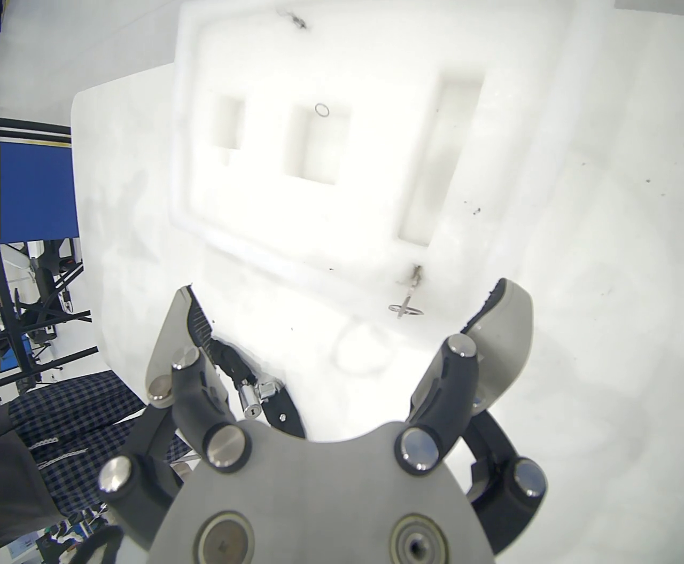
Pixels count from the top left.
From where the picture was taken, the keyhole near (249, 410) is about 26.1cm away.
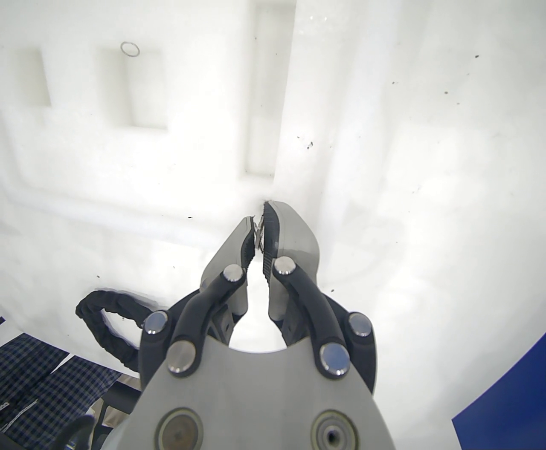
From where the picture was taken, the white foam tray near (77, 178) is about 17.5cm away.
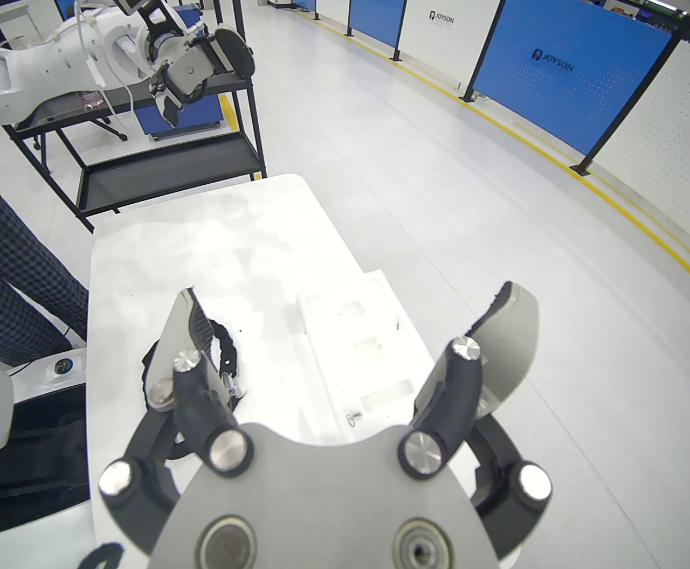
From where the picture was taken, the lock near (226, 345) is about 49.1cm away.
